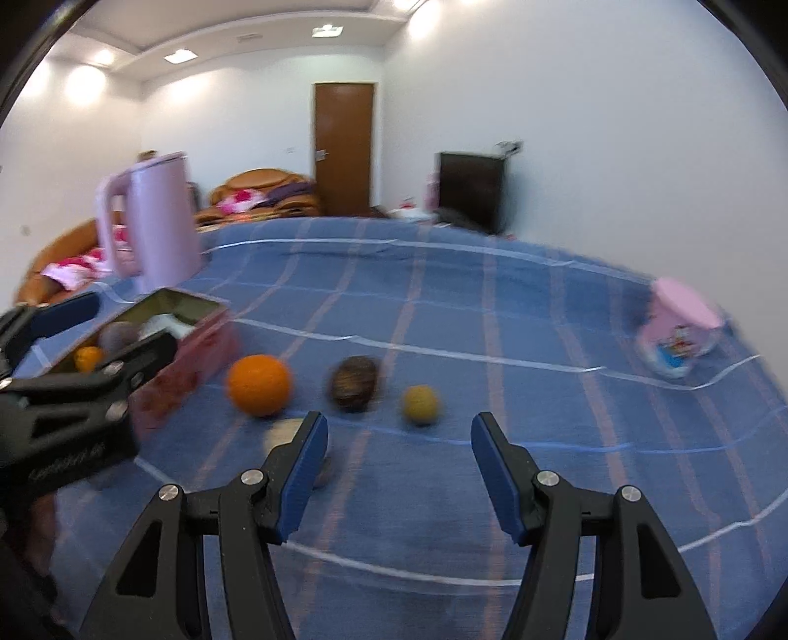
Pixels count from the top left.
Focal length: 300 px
Operator: Which of the image's two halves, left or right, should you print if you want the pink kettle out of the print?
Robot: right
Operator: In pixel coordinates with the origin at the top-left and y increasing downward, which has the larger y value: the pink kettle or the yellow-green fruit at column 419, row 400?
Robot: the yellow-green fruit
Operator: Would pulling the pink kettle to the left bring it closer to the centre of the photo?
Robot: no
Operator: If the yellow-green fruit at column 419, row 400 were picked up and set down right beside the pink kettle, would it have moved mostly toward the camera or away from the camera?
Robot: away from the camera
